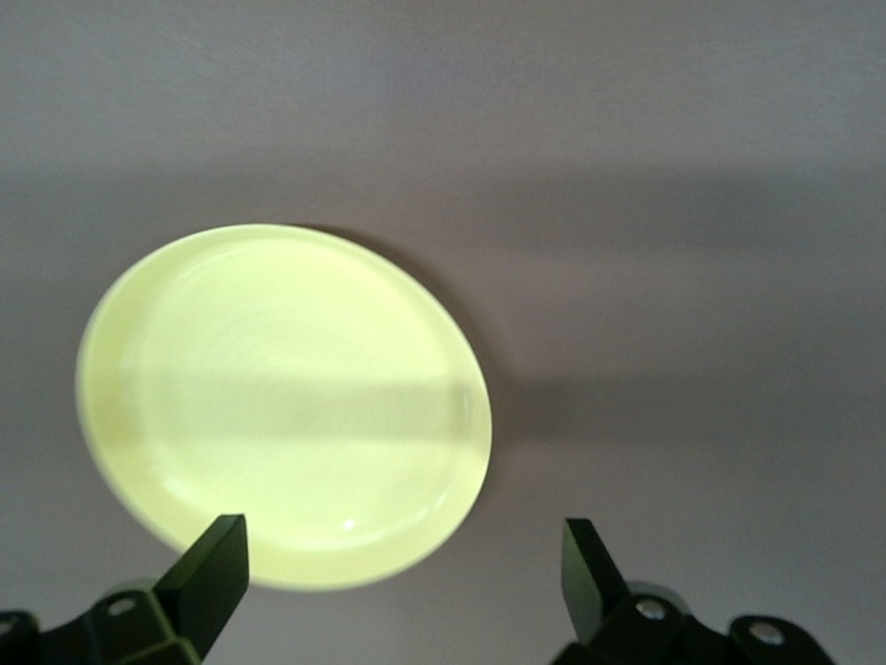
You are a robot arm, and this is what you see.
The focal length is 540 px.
fingers to the yellow plate at x=277, y=401 forward along the gripper's axis (m) = 0.09
the yellow plate at x=277, y=401 sideways correction (m; positive means right) = -0.07
